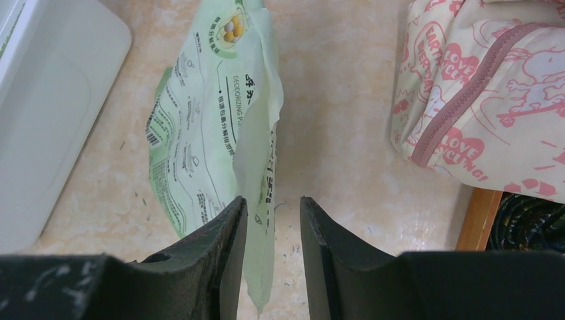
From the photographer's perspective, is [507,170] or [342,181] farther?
[342,181]

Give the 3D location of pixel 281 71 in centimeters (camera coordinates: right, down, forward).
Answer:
(-0.2, -11.4, 36.1)

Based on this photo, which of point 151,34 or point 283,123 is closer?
point 283,123

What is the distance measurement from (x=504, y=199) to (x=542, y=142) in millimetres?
79

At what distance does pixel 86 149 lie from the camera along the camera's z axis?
43.2cm

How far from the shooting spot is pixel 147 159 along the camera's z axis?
0.403 metres

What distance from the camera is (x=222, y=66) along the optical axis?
0.727 feet

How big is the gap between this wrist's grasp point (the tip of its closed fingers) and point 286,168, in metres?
0.203

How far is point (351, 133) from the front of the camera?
0.334 m

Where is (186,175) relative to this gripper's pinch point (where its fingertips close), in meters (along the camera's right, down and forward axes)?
(-0.082, -0.008, 0.107)

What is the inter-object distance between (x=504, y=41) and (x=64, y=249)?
58.4 centimetres

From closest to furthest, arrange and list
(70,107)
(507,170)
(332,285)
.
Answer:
(332,285), (507,170), (70,107)

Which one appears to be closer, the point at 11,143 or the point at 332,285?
the point at 332,285

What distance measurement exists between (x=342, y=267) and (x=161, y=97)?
0.281 m

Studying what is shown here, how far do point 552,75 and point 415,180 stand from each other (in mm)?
151

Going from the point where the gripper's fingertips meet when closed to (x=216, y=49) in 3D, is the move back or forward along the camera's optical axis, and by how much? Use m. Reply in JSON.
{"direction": "forward", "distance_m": 0.078}

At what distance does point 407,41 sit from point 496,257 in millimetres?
310

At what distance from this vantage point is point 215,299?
7.3 cm

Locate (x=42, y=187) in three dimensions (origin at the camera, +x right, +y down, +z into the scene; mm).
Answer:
(-330, 34, 391)

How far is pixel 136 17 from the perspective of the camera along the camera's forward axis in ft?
1.393

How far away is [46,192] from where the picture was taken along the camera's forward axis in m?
0.404

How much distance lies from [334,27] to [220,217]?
1.025 ft

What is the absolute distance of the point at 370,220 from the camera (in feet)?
1.060

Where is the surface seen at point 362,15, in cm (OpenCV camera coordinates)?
(9.4, -17.4, 34.0)

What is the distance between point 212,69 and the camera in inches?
9.06

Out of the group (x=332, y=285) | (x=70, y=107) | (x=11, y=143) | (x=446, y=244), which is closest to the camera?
(x=332, y=285)

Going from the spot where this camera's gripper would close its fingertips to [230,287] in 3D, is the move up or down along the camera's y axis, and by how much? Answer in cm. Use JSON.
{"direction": "down", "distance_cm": 2.1}
